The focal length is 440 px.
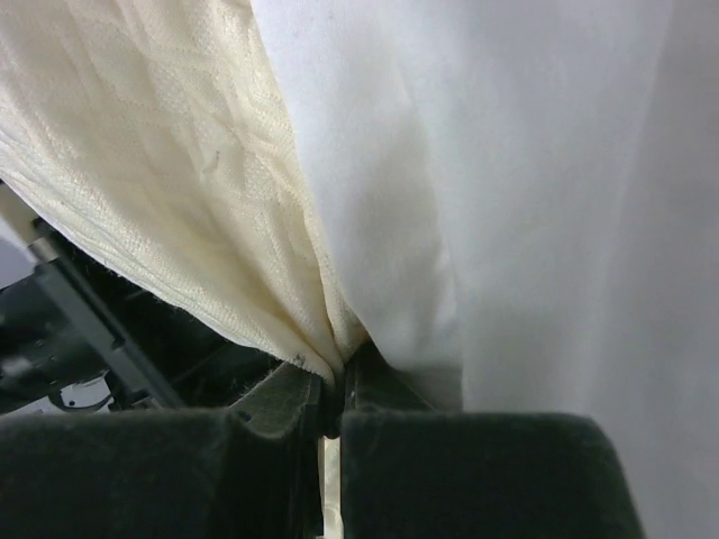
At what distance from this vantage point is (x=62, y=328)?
7.38 inches

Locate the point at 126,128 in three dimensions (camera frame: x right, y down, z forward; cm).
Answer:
(-6.8, -4.2, 12.6)

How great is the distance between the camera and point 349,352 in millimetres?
106

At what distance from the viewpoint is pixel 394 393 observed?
0.271ft

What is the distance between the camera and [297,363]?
0.330 ft

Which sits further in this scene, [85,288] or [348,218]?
[85,288]

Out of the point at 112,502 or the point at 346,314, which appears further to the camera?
the point at 346,314

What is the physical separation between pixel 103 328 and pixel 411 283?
0.431 ft

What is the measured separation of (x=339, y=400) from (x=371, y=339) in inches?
1.42

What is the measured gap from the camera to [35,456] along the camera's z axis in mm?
31

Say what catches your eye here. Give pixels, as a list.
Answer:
- white pillowcase [538,167]

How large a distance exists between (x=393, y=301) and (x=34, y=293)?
0.552ft

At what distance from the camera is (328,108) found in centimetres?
9.8

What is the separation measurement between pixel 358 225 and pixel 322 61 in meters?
0.037

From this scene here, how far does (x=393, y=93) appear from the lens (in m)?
0.100

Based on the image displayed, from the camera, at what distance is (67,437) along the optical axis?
0.104 ft

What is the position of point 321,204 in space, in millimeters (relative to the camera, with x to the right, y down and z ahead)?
(-9, -15, 101)

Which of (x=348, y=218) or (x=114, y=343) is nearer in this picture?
(x=348, y=218)
